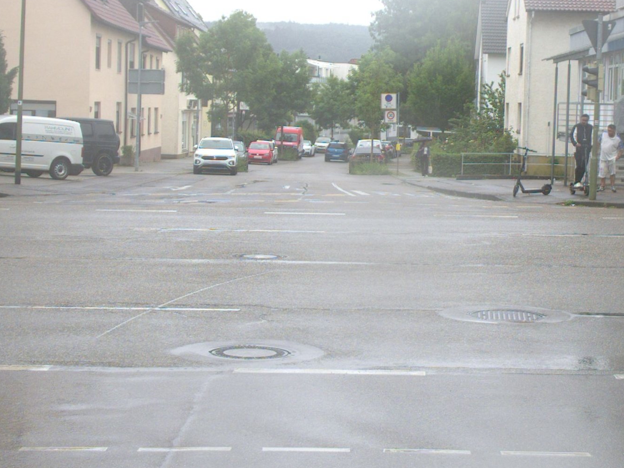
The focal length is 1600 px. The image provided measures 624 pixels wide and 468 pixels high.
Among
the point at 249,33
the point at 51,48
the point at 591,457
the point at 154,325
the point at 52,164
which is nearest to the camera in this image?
the point at 591,457

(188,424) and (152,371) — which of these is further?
(152,371)

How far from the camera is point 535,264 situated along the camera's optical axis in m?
21.1

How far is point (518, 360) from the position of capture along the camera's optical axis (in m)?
13.4

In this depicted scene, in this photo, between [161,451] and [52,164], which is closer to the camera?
[161,451]

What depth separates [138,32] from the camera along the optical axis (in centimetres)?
7644

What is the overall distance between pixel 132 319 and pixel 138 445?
570cm

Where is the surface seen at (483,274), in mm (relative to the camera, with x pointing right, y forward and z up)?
(2107, 19705, -492)

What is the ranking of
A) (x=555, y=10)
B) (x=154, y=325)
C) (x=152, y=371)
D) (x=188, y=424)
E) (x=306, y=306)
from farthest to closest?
(x=555, y=10) → (x=306, y=306) → (x=154, y=325) → (x=152, y=371) → (x=188, y=424)

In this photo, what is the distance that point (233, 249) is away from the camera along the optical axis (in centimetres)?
2212

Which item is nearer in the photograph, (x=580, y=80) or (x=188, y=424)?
(x=188, y=424)

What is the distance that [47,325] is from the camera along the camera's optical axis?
599 inches

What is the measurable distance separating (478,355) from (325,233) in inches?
435

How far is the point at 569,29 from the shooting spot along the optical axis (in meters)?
73.9

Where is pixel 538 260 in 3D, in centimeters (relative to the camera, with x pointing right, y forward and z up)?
(303, 2143, -35)

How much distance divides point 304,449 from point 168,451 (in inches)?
31.8

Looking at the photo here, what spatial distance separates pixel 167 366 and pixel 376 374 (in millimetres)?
1708

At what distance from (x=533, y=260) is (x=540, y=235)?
11.1 ft

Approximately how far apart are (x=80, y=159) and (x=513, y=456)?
39773 millimetres

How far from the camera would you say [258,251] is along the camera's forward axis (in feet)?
72.3

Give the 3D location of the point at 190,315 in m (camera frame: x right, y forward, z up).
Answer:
(-1.20, 15.81, -0.80)

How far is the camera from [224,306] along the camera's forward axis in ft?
55.4

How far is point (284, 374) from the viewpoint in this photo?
41.2ft
